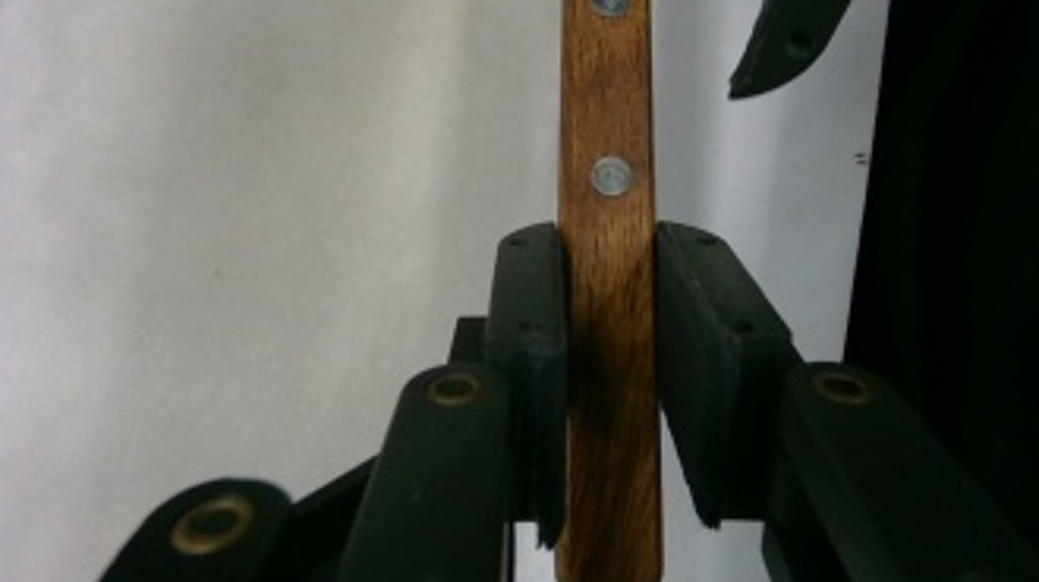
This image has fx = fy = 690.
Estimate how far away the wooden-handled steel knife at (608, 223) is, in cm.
8.7
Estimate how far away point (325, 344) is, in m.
0.158
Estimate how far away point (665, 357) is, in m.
0.087
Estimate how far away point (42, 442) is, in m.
0.160
